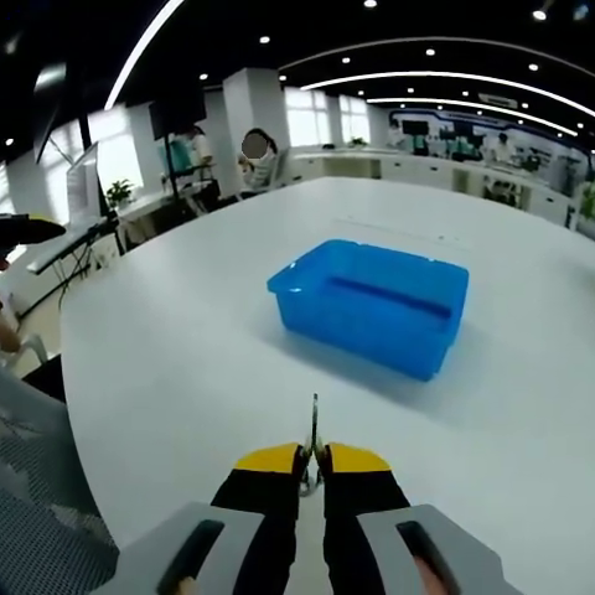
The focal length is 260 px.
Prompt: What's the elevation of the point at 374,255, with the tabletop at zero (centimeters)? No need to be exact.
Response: Around 4 cm

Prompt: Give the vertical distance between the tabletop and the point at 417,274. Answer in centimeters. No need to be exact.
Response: Around 3 cm

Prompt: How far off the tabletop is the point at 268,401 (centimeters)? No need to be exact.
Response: Around 0 cm

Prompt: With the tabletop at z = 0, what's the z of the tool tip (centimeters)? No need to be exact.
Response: Around 4 cm

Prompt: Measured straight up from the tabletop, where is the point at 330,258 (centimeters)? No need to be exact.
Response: Around 3 cm

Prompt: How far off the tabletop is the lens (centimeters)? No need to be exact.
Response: Around 17 cm

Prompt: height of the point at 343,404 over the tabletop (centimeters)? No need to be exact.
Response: Around 0 cm

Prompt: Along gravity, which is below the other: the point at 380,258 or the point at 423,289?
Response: The point at 423,289

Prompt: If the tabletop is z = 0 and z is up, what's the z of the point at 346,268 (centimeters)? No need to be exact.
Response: Around 2 cm

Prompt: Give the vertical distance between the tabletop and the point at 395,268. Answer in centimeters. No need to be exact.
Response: Around 3 cm

